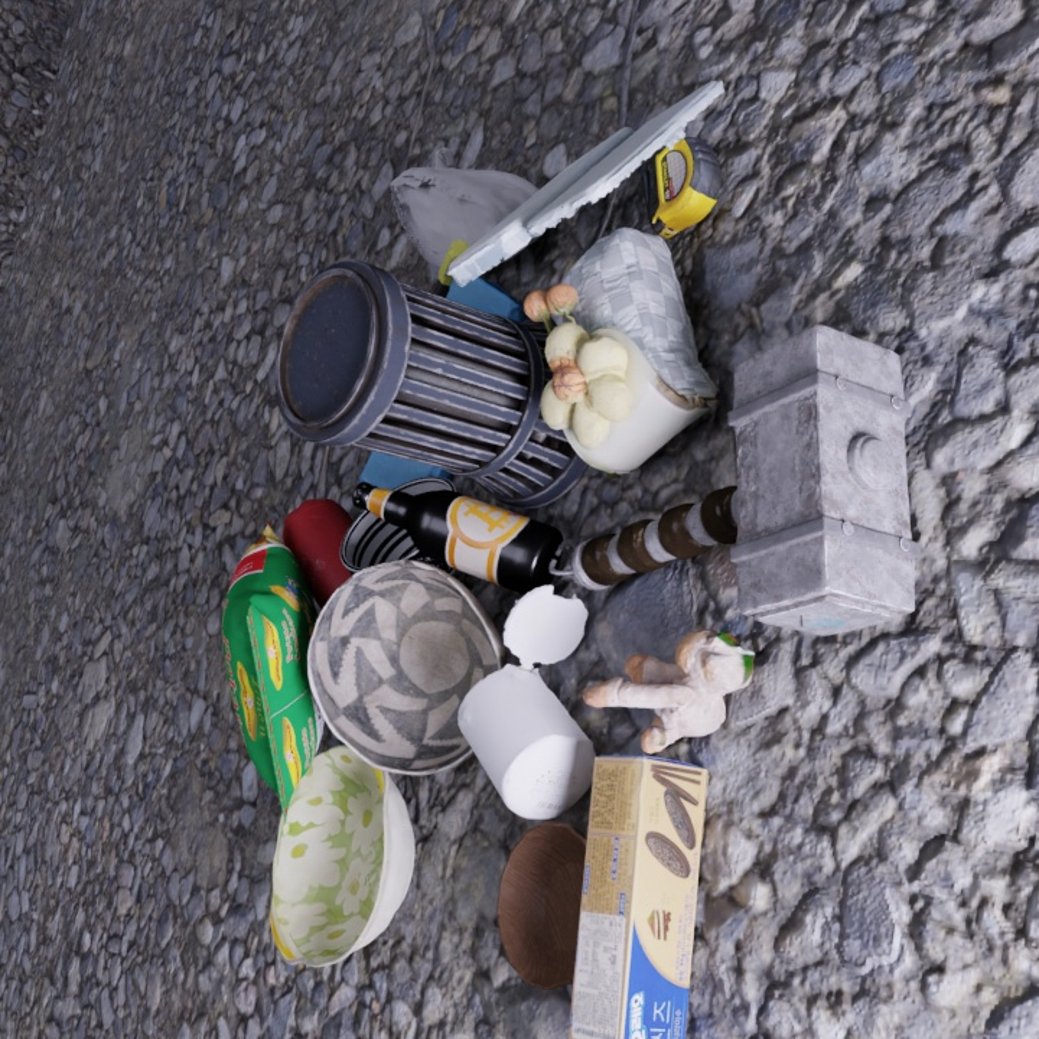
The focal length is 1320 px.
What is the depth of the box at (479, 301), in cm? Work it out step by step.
Edge pixels: (493, 284), (395, 487)
Physical span ≈ 21.1 cm
Span in the image = √((493 − 395)² + (487 − 284)²) = 225 px
Depth = focal length × physical span ÷ span in the image = 1320 × 21.1 ÷ 225 = 123.8 cm
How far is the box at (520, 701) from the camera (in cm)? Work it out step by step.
Edge pixels: (533, 588), (547, 820)
Physical span ≈ 17.4 cm
Span in the image = √((547 − 533)² + (820 − 588)²) = 232 px
Depth = focal length × physical span ÷ span in the image = 1320 × 17.4 ÷ 232 = 99.0 cm
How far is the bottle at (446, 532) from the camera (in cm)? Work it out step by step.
Edge pixels: (354, 493), (554, 565)
Physical span ≈ 17.4 cm
Span in the image = √((554 − 354)² + (565 − 493)²) = 213 px
Depth = focal length × physical span ÷ span in the image = 1320 × 17.4 ÷ 213 = 107.8 cm
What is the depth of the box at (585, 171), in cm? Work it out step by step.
Edge pixels: (450, 277), (724, 84)
Physical span ≈ 26.3 cm
Span in the image = √((724 − 450)² + (277 − 84)²) = 335 px
Depth = focal length × physical span ÷ span in the image = 1320 × 26.3 ÷ 335 = 103.6 cm
